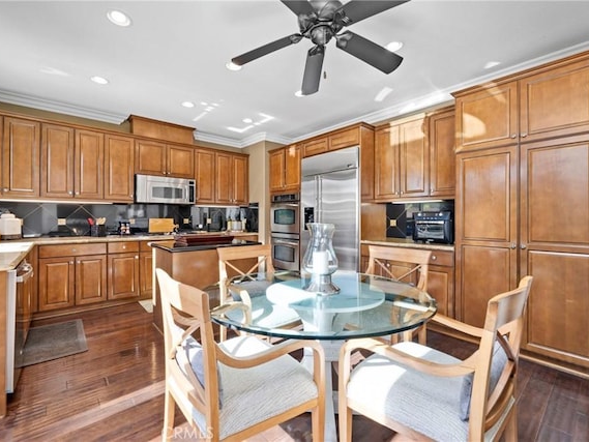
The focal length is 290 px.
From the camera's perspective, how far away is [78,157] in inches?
141

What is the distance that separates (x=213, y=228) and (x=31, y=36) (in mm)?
3410

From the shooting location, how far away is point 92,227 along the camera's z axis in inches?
153

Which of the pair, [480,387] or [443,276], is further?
[443,276]

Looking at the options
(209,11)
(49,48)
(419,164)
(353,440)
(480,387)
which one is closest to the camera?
(480,387)

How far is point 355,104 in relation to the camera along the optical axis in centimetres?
374

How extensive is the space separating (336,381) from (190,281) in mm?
1483

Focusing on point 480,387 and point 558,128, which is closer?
point 480,387

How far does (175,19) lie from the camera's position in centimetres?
209

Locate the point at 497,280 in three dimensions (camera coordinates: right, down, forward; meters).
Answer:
(1.72, 0.50, 2.56)

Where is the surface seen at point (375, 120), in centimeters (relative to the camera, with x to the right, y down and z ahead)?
(110, -137, 405)

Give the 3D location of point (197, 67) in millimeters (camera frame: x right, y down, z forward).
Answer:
(-937, -1470, 2769)

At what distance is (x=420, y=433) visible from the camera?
105 centimetres

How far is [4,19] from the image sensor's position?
2050 mm

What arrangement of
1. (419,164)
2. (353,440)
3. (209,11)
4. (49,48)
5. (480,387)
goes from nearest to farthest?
(480,387) < (353,440) < (209,11) < (49,48) < (419,164)

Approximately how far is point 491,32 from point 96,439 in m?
3.69

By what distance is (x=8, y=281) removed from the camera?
165cm

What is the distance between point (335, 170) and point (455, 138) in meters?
1.43

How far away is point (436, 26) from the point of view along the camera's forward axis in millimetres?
2232

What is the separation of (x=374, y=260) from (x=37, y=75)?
3.74 meters

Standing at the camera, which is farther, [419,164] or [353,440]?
[419,164]

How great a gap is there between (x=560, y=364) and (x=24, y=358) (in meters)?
4.15

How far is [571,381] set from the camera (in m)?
2.14
